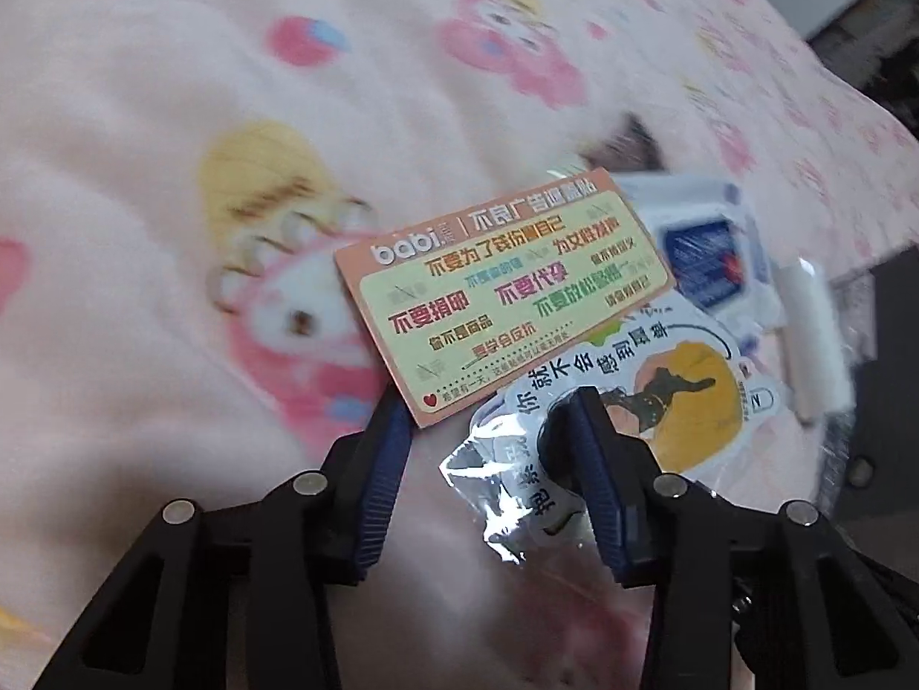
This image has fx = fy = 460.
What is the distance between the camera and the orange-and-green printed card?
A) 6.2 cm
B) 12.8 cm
B
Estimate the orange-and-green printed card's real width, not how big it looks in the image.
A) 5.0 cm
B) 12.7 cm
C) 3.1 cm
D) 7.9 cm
A
